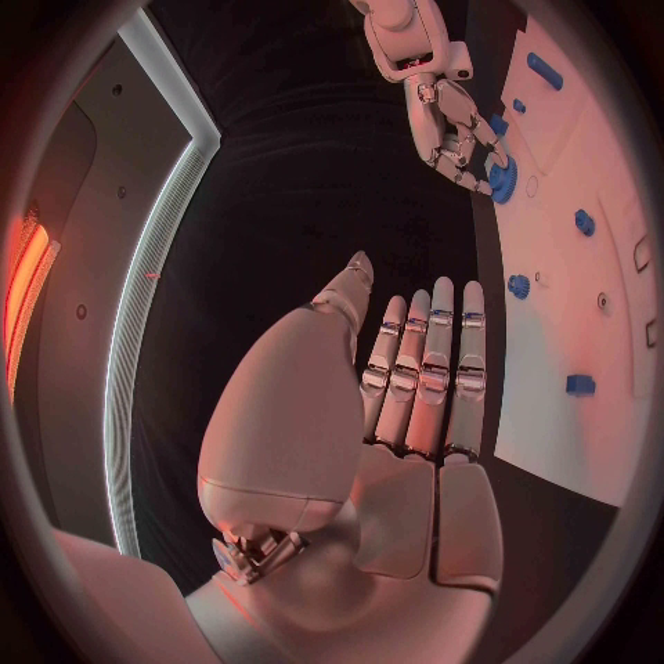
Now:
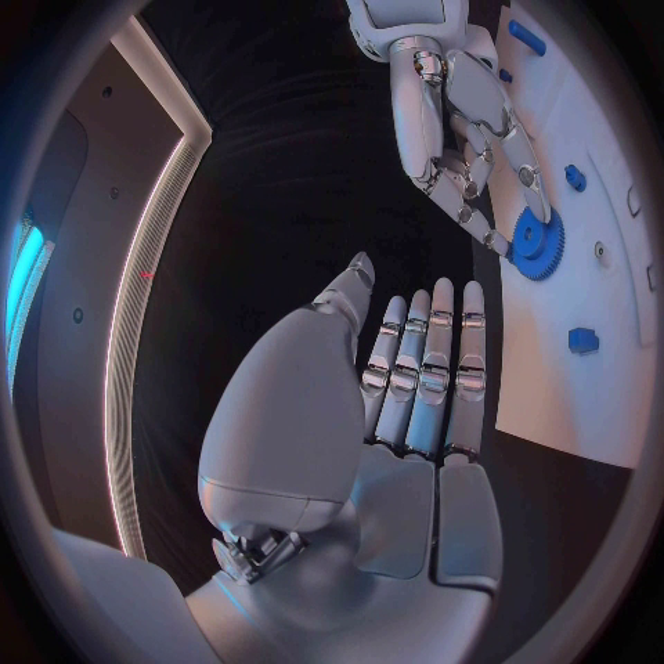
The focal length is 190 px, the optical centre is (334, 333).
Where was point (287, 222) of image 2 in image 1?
[292, 232]
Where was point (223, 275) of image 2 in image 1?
[228, 282]
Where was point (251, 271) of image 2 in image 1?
[255, 280]
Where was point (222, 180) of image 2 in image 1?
[229, 186]
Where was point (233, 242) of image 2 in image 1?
[238, 250]
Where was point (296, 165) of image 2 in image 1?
[303, 175]
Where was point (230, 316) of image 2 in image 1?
[234, 323]
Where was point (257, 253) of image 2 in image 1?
[263, 262]
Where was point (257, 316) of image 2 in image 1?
[261, 325]
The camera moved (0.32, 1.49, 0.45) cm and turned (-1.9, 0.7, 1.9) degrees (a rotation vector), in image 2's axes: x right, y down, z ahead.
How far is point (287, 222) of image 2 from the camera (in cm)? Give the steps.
Match in image 1: (292, 232)
Lens distortion: too large to triangulate
Depth ≈ 77.2 cm
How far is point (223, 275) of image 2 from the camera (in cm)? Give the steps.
Match in image 1: (228, 282)
Lens distortion: too large to triangulate
Depth ≈ 78.3 cm
